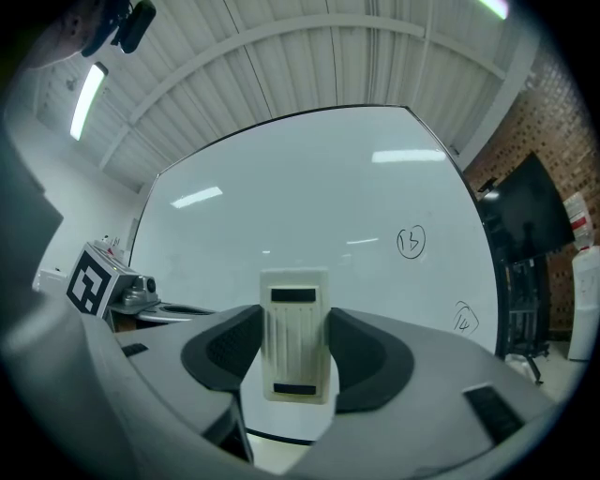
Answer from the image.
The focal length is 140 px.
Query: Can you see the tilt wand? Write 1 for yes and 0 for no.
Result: 0
Query: Give an estimate of the distance between the surface at (x=360, y=167) and the surface at (x=270, y=156).
Result: around 20.8 cm
Query: Estimate depth: the whiteboard at (x=309, y=205).
Result: around 25.3 cm
Query: Is there an eraser in this image? Write 1 for yes and 0 for no.
Result: 1
